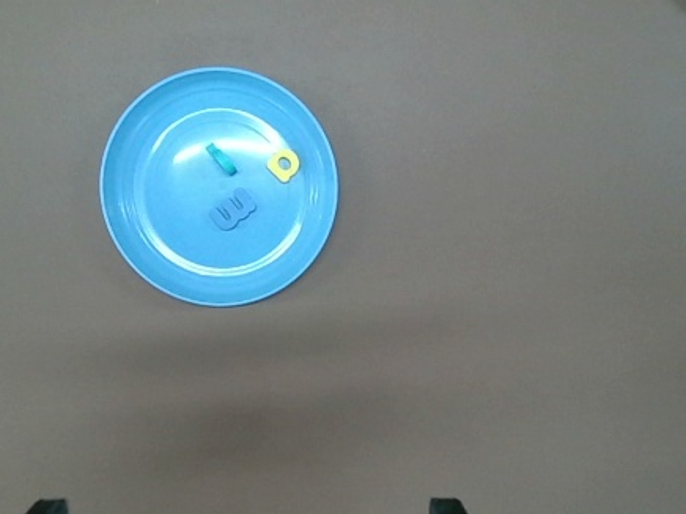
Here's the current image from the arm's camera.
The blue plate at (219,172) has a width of 0.196 m.
